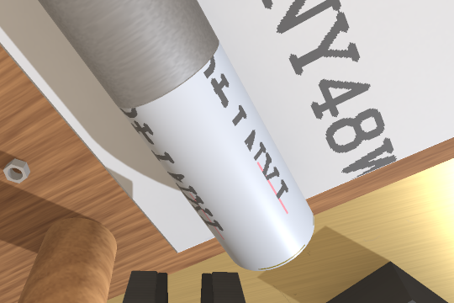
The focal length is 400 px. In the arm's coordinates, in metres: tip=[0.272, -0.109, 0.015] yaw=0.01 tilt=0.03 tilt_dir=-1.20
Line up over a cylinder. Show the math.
Cylinder: pixel (72, 264)
Going straight down, the gripper lands at: (184, 99)
Error right in the image ≈ -0.051 m
Error up in the image ≈ -0.067 m
Image right, in the arm's axes = (cos(yaw), sin(yaw)) = (cos(0.01), sin(0.01)) = (1.000, 0.010)
Image up, in the arm's axes = (-sin(yaw), cos(yaw)) = (-0.010, 1.000)
Move = error right · image right + error up · image up = -0.051 · (1.000, 0.010) + (-0.067) · (-0.010, 1.000) = (-0.050, -0.068) m
Goal = tip + move = (0.272, -0.109) + (-0.050, -0.068) = (0.222, -0.177) m
Distance to move = √((-0.050)² + (-0.068)²) = 0.084 m
Lined up before the move (within 0.02 m)? 0.084 ≥ 0.02, so no
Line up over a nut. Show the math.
Nut: pixel (14, 175)
Going straight down, the gripper lands at: (184, 99)
Error right in the image ≈ -0.080 m
Error up in the image ≈ -0.039 m
Image right, in the arm's axes = (cos(yaw), sin(yaw)) = (cos(0.01), sin(0.01)) = (1.000, 0.010)
Image up, in the arm's axes = (-sin(yaw), cos(yaw)) = (-0.010, 1.000)
Move = error right · image right + error up · image up = -0.080 · (1.000, 0.010) + (-0.039) · (-0.010, 1.000) = (-0.080, -0.040) m
Goal = tip + move = (0.272, -0.109) + (-0.080, -0.040) = (0.192, -0.149) m
Distance to move = √((-0.080)² + (-0.040)²) = 0.089 m
Lined up before the move (within 0.02 m)? 0.089 ≥ 0.02, so no
